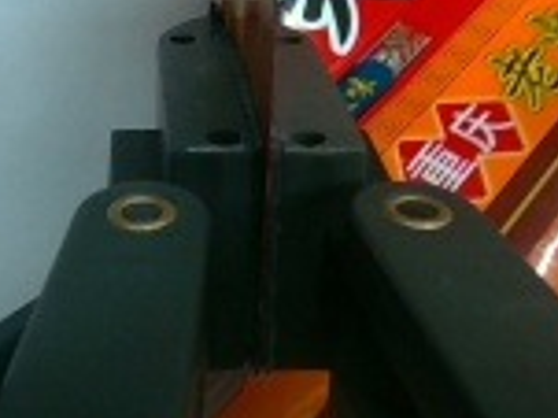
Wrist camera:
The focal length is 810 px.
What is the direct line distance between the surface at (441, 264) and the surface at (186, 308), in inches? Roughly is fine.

1 in

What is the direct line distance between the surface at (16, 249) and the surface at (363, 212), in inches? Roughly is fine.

2 in

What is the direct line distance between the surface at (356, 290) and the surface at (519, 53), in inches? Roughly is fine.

2 in

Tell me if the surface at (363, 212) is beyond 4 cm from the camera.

yes

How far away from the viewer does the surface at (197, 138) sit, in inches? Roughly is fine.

3 in

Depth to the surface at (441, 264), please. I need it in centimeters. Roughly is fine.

7 cm

